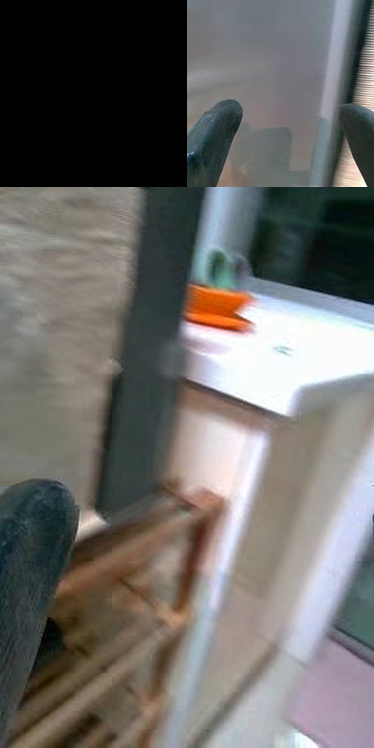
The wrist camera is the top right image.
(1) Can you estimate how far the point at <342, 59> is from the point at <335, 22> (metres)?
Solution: 0.026
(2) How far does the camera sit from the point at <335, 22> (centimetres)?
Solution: 10.9
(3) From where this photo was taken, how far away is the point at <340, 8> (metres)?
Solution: 0.106
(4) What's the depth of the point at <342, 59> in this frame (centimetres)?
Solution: 11.1
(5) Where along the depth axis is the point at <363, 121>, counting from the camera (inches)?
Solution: 3.0
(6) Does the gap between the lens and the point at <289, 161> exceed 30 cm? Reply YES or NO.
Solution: NO
